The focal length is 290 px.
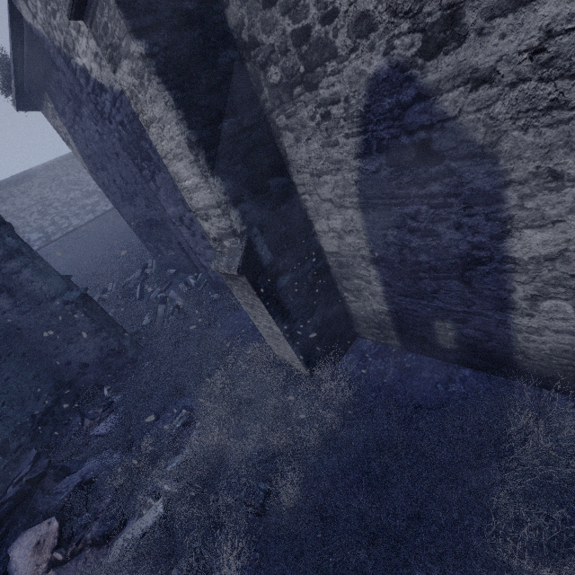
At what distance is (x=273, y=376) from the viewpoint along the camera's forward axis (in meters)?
4.42

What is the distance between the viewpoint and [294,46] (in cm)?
243

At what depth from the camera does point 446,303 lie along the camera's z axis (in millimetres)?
3135

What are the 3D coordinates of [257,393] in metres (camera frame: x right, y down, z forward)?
(-0.44, 1.53, 4.16)

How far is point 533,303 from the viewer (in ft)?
8.29

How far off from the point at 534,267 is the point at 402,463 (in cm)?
212

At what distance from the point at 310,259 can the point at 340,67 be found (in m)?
2.06

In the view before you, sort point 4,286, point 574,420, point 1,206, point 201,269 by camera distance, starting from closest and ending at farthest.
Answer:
point 574,420 < point 4,286 < point 201,269 < point 1,206

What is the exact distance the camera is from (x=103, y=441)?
184 inches

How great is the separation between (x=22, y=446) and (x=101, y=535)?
9.84ft

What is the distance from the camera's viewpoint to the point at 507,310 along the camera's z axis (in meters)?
2.73

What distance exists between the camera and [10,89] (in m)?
9.12

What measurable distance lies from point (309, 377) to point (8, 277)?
18.3ft

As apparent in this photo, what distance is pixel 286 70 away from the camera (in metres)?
2.61

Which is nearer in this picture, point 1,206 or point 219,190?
point 219,190

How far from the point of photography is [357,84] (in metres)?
2.31

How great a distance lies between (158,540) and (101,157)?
983 cm

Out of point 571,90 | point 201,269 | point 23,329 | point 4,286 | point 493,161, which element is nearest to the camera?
point 571,90

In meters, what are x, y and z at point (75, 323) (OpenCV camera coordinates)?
(-4.26, 0.73, 5.79)

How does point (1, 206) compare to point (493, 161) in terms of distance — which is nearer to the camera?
point (493, 161)

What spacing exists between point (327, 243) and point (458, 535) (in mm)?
3035

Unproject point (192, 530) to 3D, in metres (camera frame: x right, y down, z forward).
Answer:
(-1.02, 2.62, 3.10)
